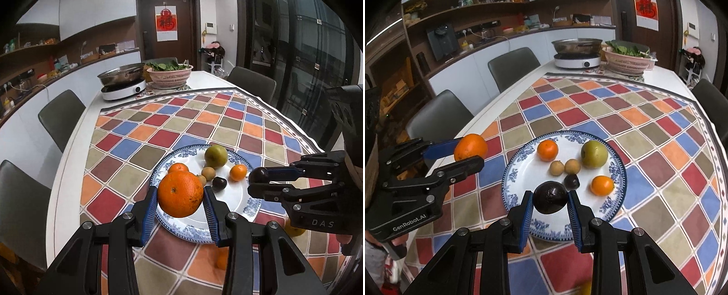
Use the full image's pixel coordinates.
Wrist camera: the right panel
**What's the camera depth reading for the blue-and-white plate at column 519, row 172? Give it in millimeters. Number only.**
266

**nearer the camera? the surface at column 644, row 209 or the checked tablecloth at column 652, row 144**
surface at column 644, row 209

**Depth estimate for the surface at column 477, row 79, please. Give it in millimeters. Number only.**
919

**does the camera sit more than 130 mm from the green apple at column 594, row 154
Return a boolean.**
True

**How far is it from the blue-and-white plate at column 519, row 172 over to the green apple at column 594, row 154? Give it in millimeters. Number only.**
139

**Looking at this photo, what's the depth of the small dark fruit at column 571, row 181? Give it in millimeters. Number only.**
217

